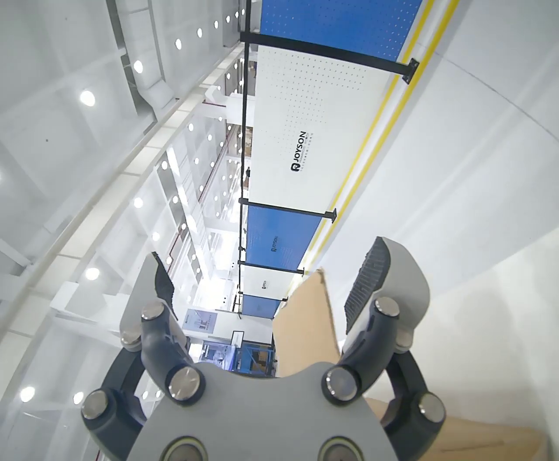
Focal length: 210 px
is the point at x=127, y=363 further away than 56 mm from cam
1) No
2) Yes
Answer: 2) Yes
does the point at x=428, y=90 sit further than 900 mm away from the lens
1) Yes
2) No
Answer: 1) Yes
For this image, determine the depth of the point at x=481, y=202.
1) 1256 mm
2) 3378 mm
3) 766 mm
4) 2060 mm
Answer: 3) 766 mm
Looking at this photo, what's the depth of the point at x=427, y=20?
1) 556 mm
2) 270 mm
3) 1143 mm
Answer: 3) 1143 mm
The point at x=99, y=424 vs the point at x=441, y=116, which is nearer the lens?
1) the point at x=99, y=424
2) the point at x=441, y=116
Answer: 1) the point at x=99, y=424
